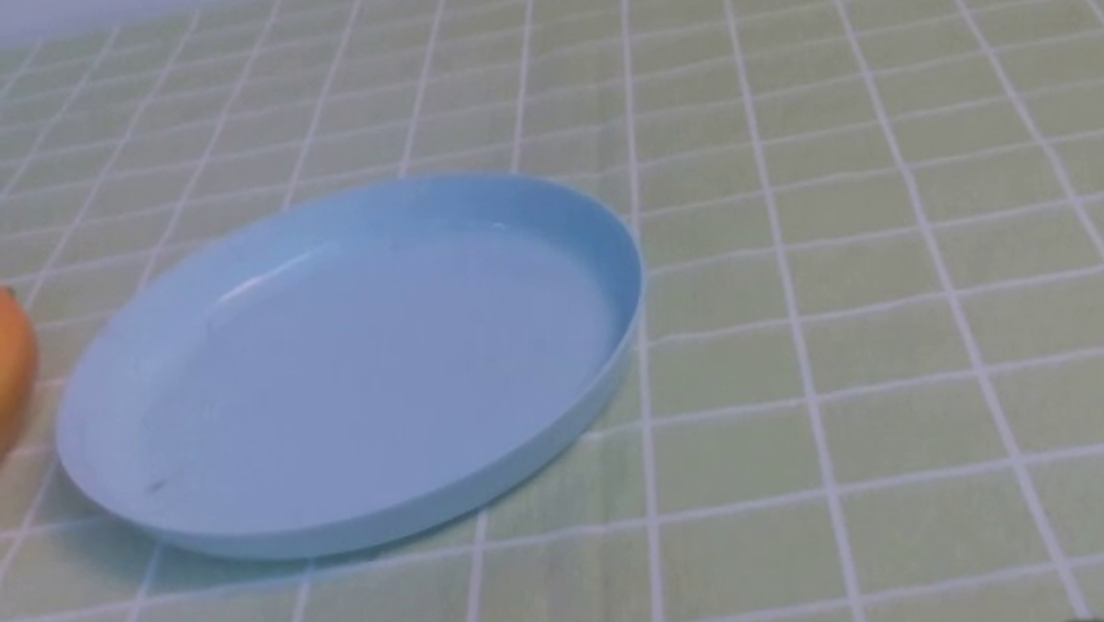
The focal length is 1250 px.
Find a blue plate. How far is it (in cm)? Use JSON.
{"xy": [345, 364], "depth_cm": 40.4}
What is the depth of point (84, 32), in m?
0.685
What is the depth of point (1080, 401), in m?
0.345
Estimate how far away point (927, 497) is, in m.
0.326
